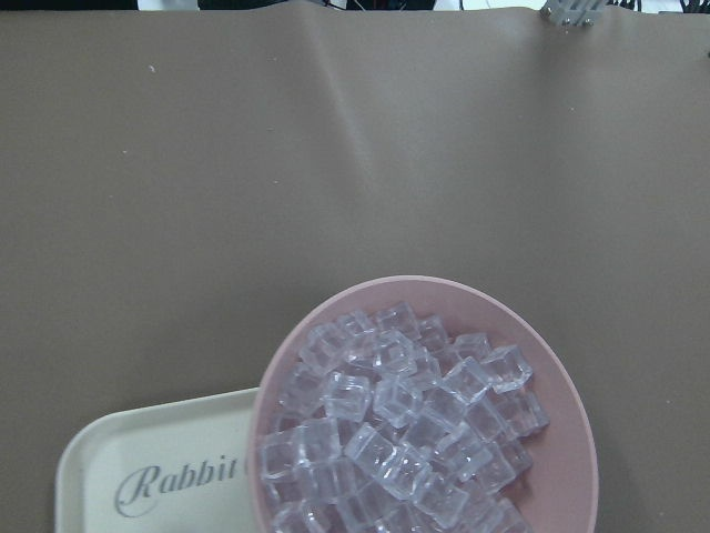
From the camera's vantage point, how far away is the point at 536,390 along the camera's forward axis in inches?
13.18

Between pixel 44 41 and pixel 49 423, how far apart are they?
13.00 inches

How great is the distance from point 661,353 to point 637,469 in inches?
4.41

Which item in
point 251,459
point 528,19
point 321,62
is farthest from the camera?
point 528,19

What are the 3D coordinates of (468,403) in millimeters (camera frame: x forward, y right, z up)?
(327, 72, -85)

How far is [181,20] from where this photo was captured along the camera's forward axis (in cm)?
49.5

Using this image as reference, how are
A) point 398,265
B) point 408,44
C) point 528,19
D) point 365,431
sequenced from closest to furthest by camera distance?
point 365,431 → point 398,265 → point 408,44 → point 528,19

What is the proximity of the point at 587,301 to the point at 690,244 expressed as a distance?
159 millimetres

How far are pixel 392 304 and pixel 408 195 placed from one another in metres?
0.161

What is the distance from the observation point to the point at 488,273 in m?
0.457

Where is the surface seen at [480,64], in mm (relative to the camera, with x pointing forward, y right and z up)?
(573, 139, 227)

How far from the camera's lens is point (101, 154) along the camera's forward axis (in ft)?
1.360

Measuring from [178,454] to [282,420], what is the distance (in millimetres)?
84

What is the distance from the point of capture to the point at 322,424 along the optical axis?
29.9 cm

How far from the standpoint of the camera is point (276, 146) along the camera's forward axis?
46.0 cm

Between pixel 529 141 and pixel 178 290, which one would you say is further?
pixel 529 141

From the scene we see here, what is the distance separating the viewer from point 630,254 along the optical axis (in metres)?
0.507

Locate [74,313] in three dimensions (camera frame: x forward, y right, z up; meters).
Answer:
(0.357, -0.194, -0.030)

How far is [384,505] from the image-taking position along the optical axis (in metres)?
0.293

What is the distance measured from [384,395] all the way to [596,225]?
31.9cm

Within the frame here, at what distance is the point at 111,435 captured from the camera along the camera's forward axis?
0.327m

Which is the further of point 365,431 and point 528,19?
point 528,19

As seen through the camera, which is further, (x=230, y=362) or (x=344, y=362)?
(x=230, y=362)
